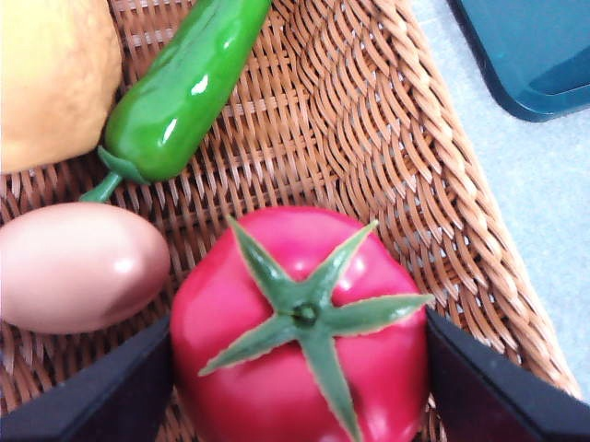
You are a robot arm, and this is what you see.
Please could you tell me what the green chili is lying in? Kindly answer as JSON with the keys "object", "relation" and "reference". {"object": "green chili", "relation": "in", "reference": "wicker basket"}
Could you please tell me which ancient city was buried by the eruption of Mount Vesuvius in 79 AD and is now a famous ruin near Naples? Pompeii
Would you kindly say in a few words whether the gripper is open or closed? It is open
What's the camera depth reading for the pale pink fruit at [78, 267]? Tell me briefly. In camera coordinates, the pale pink fruit at [78, 267] has a depth of 13.2 cm.
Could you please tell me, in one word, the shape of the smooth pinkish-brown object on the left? Oval
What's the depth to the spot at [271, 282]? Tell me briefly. The camera sees the spot at [271, 282] at a depth of 10.8 cm.
